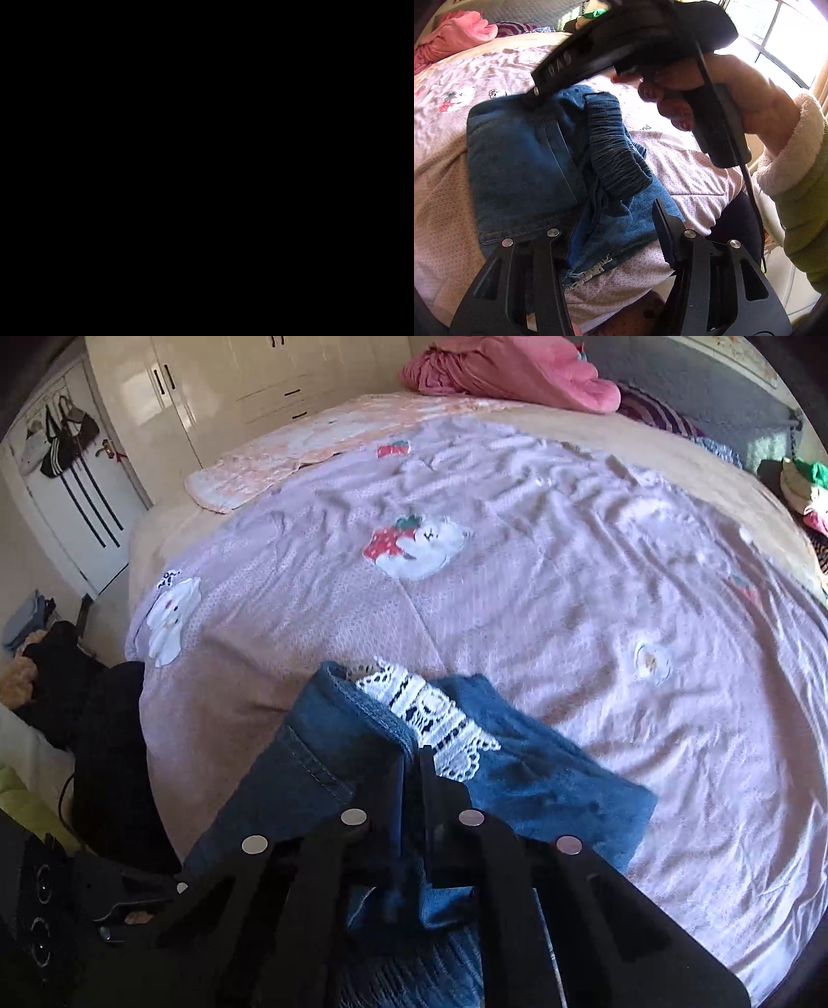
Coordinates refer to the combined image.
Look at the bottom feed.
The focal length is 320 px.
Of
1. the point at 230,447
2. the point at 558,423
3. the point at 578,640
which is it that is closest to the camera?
the point at 578,640

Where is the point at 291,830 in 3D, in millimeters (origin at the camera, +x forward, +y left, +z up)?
(111, 48, -62)

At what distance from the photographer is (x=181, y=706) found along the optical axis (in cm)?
21.6

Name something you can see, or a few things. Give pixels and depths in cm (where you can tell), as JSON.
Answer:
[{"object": "pink quilt", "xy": [543, 605], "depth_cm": 20.7}, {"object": "pink garment", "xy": [508, 367]}, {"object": "lace-trimmed hem", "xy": [429, 718]}, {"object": "bed", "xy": [517, 605], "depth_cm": 21.1}]

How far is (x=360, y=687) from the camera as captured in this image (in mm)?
135

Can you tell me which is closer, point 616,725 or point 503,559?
point 616,725

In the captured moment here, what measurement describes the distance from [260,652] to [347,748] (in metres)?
0.135

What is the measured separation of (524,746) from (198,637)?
28.3 centimetres

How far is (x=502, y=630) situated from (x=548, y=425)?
716mm

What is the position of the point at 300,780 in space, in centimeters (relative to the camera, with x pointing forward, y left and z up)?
(12.2, 4.6, -4.3)

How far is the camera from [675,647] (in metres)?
0.175

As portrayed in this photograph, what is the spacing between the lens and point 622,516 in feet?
0.839

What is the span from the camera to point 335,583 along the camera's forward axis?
9.83 inches

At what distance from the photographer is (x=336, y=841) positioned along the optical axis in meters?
0.065

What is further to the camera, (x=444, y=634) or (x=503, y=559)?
(x=503, y=559)

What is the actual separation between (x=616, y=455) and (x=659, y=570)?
1.468 ft

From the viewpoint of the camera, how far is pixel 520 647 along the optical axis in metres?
0.193

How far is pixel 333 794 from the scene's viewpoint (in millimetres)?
115
